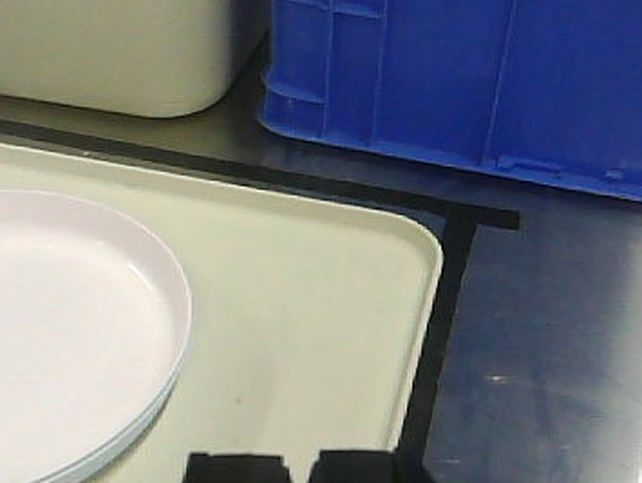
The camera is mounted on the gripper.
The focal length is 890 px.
the spot at pixel x=203, y=98 depth estimate - 0.541 m
tray pixel - x=301, y=321
the spot at pixel x=6, y=212–the spot at pixel x=608, y=225 distance - 0.303 m
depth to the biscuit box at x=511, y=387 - Not visible
